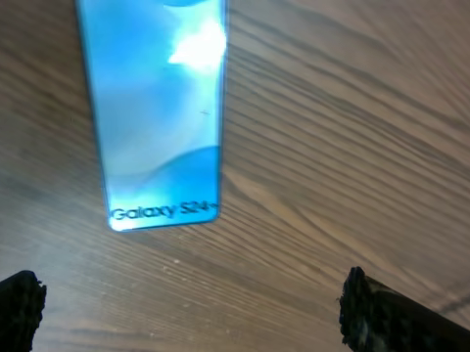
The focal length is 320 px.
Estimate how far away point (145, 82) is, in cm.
17.8
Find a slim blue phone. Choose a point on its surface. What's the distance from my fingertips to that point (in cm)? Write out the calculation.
Where the fingertips would meet: pixel (192, 289), depth ≈ 9.5 cm
Slim blue phone: pixel (154, 40), depth ≈ 17.0 cm
Ahead = object depth - fingertip depth = 17.0 - 9.5 = 7.5 cm
Right of the fingertips ≈ -2.2 cm
Down from the fingertips ≈ -10.7 cm
Straight-line distance = sqrt(ahead^2 + right^2 + down^2) = sqrt(7.5^2 + (-2.2)^2 + (-10.7)^2) = 13.3 cm
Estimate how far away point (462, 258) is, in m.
0.30
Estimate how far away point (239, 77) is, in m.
0.20
